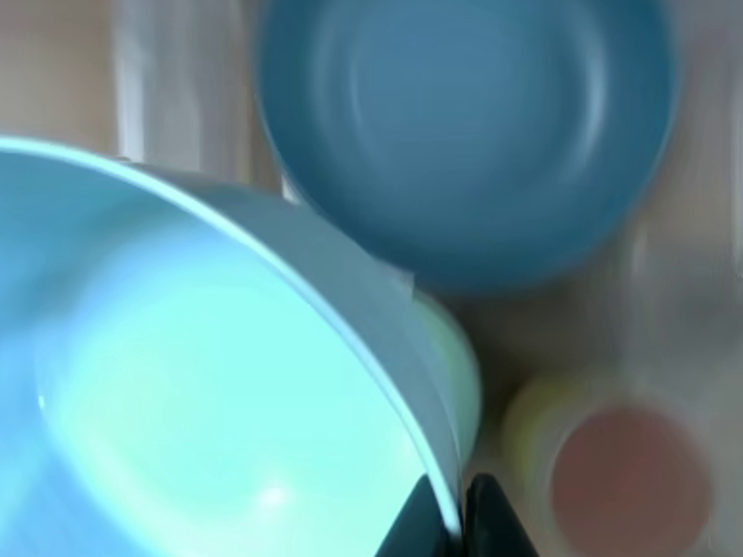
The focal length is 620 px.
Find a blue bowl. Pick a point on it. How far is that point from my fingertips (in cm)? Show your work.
Where the fingertips would meet: at (458, 503), depth: about 9.5 cm
Blue bowl: at (466, 69), depth: about 34.5 cm
Forward = object depth - fingertip depth = 34.5 - 9.5 = 25.0 cm
Right of the fingertips: about 0.2 cm
Down from the fingertips: about -15.2 cm
Distance = sqrt(forward^2 + right^2 + down^2) = sqrt(25.0^2 + 0.2^2 + (-15.2)^2) = 29.3 cm
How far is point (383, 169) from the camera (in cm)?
34.0
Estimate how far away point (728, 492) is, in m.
0.399
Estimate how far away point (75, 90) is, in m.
0.331
